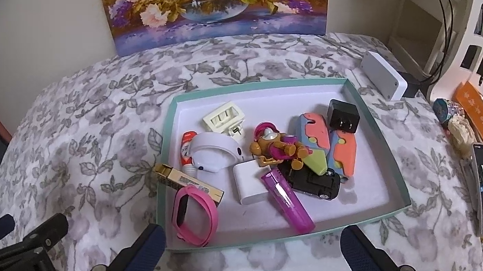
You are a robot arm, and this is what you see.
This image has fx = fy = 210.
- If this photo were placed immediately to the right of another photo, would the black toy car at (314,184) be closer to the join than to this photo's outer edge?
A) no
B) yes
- A)
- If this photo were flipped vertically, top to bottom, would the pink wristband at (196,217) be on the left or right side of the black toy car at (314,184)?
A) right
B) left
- B)
